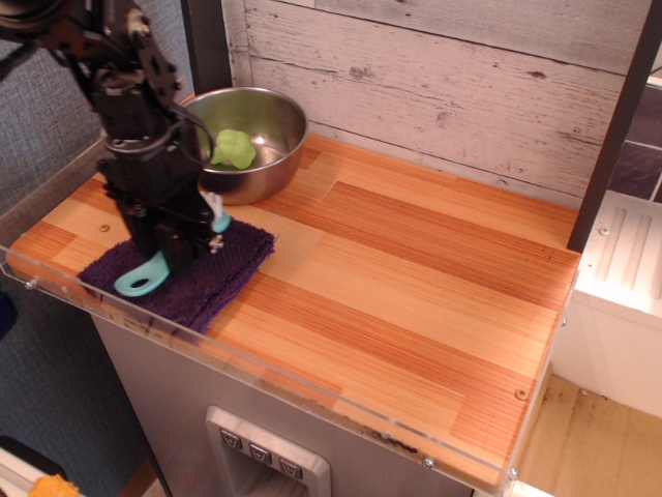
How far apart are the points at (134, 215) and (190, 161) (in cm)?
5.6
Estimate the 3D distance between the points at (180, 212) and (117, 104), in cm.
7.5
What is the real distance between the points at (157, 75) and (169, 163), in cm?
5.8
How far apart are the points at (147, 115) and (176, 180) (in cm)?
5.6
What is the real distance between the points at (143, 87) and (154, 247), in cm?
14.0
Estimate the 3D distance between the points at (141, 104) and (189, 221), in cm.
8.7
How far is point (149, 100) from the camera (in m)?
0.362
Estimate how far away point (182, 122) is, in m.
0.388
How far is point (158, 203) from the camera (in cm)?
39.8
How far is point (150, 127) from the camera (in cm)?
36.5
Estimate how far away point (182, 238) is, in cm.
41.1
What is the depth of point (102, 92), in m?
0.348
